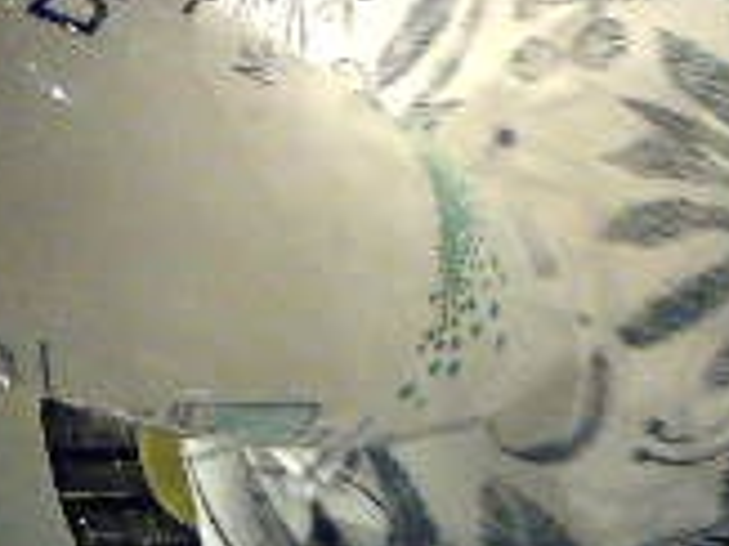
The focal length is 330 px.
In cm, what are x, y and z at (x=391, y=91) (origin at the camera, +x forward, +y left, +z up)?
(12.7, -1.1, 7.5)

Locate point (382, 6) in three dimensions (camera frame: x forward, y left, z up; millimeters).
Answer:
(127, -6, 125)

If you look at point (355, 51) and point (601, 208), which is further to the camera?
point (355, 51)

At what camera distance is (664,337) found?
6.6 centimetres

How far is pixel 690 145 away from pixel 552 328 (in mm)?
59

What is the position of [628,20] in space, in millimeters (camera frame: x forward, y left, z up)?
(55, -72, 61)

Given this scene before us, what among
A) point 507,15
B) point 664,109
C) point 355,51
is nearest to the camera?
point 664,109

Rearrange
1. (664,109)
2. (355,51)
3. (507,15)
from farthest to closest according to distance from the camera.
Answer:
1. (355,51)
2. (507,15)
3. (664,109)

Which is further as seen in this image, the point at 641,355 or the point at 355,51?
the point at 355,51

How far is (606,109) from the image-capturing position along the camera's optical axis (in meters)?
0.067

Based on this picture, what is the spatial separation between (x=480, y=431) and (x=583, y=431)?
35mm

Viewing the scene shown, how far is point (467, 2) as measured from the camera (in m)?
0.092

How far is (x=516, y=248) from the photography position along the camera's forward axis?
0.083 metres

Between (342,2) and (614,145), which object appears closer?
(614,145)

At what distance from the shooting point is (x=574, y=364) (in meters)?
0.085

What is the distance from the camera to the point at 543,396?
0.305 ft

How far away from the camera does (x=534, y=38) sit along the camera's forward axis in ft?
0.252

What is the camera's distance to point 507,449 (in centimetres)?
10.3

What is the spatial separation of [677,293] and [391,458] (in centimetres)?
12.5

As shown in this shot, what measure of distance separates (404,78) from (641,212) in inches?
3.98

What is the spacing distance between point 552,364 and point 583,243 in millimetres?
35

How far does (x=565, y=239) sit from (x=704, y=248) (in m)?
0.036

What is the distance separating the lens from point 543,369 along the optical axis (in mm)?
89
